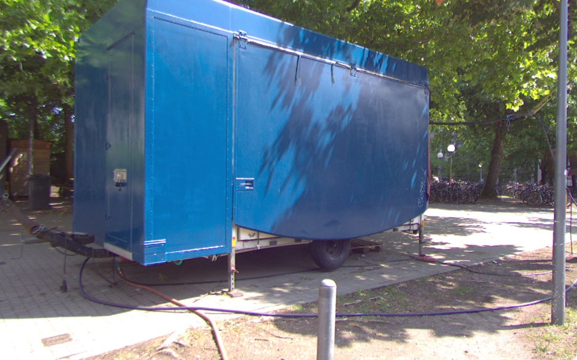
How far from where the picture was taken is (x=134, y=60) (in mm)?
4258

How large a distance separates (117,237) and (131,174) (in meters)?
0.86

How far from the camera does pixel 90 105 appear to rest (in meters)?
5.32

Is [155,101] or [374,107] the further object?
[374,107]

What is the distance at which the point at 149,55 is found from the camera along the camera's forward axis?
4068mm

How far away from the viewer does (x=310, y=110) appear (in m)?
5.30

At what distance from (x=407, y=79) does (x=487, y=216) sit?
9703 millimetres

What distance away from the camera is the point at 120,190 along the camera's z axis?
4.52m

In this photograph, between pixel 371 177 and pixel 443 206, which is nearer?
pixel 371 177

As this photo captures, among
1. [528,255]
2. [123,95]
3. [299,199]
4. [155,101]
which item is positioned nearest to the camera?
[155,101]

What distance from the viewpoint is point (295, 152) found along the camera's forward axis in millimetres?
5156

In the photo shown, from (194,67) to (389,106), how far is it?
10.1 feet

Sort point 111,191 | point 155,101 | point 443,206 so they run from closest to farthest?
point 155,101
point 111,191
point 443,206

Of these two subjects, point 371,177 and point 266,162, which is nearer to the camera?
point 266,162

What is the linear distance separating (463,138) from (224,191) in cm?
4669

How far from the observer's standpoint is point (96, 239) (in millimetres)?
5144

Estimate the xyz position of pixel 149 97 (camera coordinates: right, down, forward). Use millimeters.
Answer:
(-1272, -734, 4062)

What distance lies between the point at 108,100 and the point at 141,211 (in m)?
1.40

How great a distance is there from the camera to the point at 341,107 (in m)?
5.62

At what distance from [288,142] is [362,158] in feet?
4.33

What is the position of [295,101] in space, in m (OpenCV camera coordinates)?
(0.09, -0.89, 5.14)

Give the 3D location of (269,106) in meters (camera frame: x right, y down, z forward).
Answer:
(-0.21, -0.80, 4.89)

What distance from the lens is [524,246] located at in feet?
27.7
